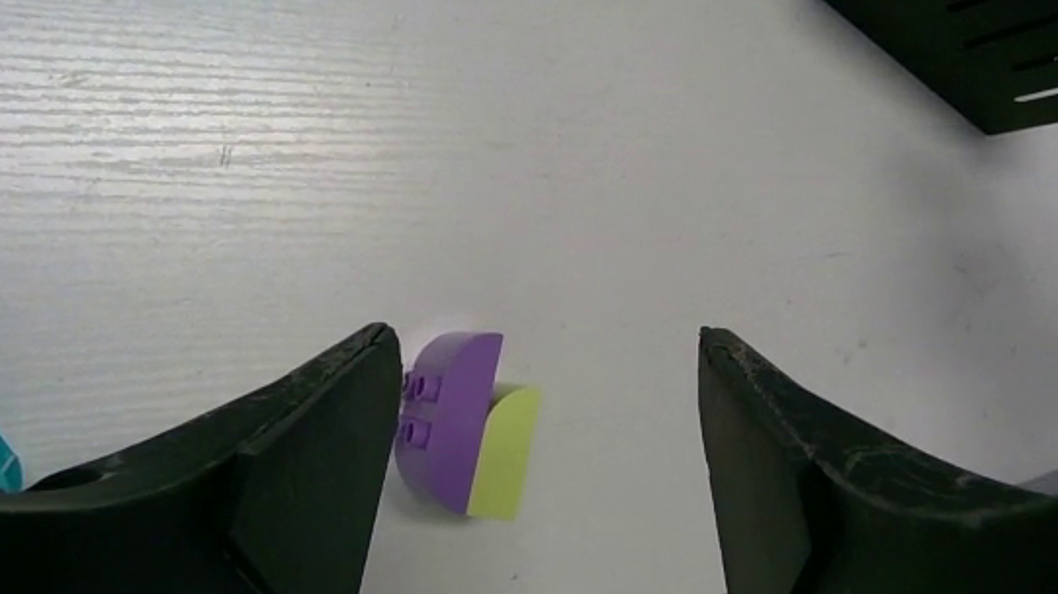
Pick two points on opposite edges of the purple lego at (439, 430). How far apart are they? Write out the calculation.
Physical size ≈ 5.7 cm
Edge pixels: (427, 495), (459, 332)
Size in pixels = √((459 − 427)² + (495 − 332)²) = 166 px
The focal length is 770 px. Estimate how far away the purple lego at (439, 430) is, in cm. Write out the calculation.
Distance from the camera = focal length × physical size / size in pixels = 770 × 5.7 / 166 = 26.4 cm
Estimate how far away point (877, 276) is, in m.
0.43
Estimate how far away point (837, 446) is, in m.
0.09
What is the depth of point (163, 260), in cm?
24.7
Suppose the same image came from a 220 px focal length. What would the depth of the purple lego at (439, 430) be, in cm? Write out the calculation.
Distance from the camera = focal length × physical size / size in pixels = 220 × 5.7 / 166 = 7.6 cm
